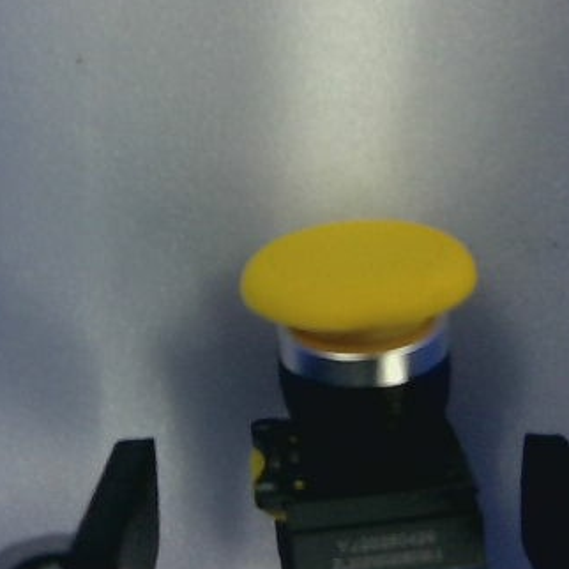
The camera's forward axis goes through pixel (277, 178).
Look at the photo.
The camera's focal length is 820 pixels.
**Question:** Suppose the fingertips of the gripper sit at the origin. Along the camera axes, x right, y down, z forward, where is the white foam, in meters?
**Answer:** [-0.022, -0.090, -0.011]

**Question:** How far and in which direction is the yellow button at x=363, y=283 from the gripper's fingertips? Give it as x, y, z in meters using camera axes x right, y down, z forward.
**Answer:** [0.002, -0.040, -0.023]

